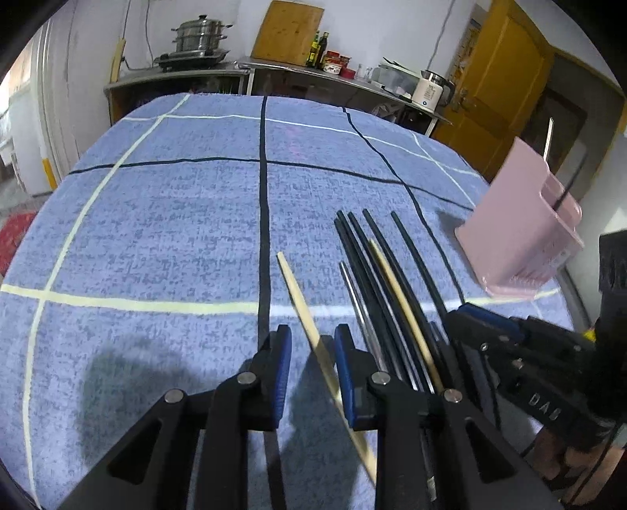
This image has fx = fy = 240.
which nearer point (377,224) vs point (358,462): Point (358,462)
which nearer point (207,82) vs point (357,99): Point (207,82)
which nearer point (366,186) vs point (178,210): Point (178,210)
